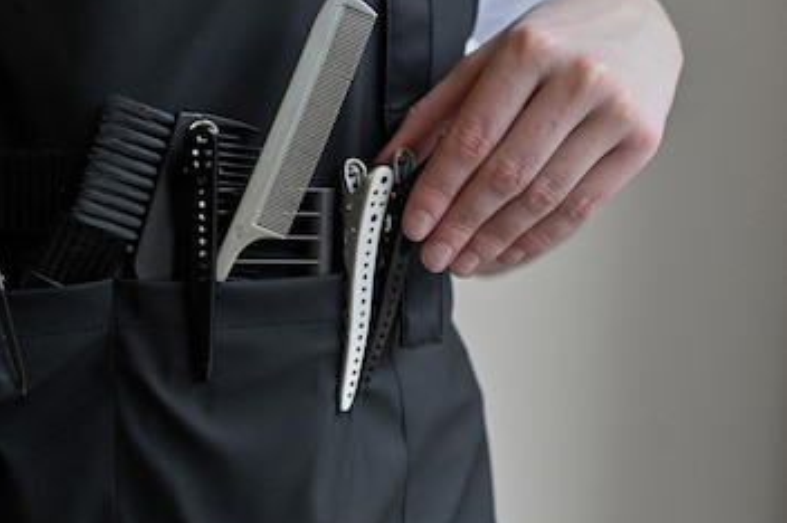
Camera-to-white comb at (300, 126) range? 107.9 centimeters
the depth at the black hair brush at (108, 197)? 108.9 centimeters
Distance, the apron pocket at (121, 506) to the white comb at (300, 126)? 20.5 centimeters
